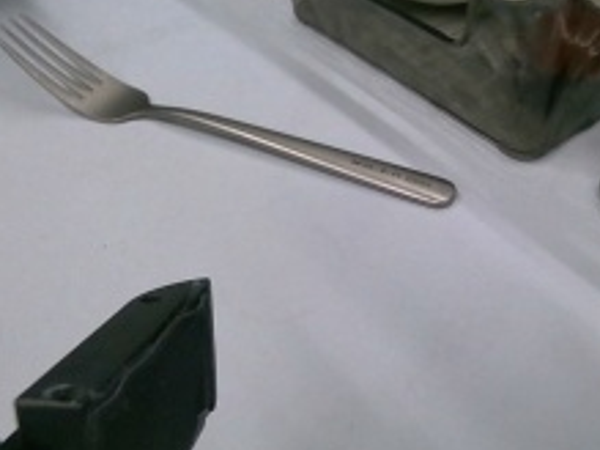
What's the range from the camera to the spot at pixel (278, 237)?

Roughly 195 mm from the viewpoint.

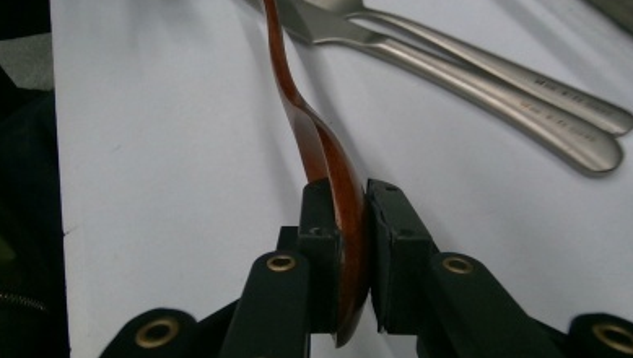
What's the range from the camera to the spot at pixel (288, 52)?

Roughly 184 mm from the viewpoint.

